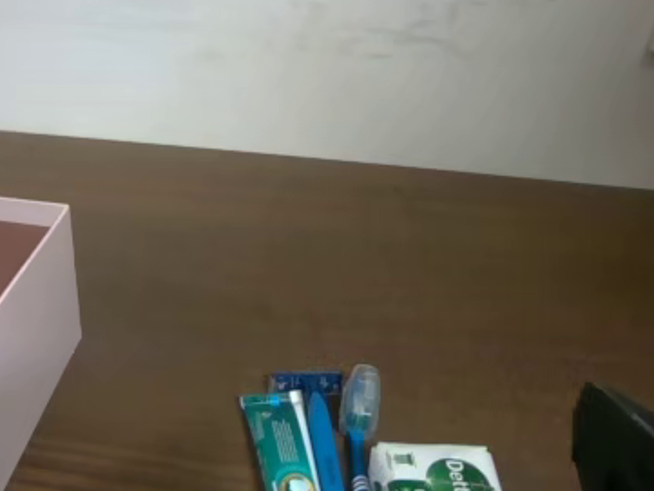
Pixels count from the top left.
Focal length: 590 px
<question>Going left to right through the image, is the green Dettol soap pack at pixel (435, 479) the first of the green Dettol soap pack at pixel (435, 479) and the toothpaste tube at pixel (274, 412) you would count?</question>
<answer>no</answer>
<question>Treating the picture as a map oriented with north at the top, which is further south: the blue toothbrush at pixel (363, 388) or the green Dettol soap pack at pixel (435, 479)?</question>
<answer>the green Dettol soap pack</answer>
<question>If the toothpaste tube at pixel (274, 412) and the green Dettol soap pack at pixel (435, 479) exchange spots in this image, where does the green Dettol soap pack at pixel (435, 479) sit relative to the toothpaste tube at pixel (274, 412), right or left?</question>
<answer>left</answer>
